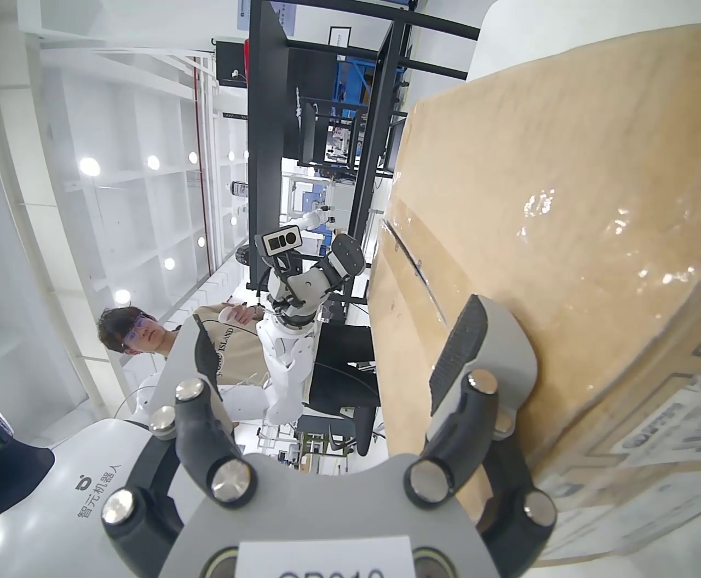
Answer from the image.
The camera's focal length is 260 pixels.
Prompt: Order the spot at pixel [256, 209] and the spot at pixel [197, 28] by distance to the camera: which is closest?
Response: spot at pixel [256, 209]

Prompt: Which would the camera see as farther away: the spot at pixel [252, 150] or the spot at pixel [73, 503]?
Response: spot at pixel [252, 150]

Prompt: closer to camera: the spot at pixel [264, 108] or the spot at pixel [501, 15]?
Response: spot at pixel [501, 15]

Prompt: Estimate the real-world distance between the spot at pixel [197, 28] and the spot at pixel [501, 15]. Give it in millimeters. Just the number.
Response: 4160

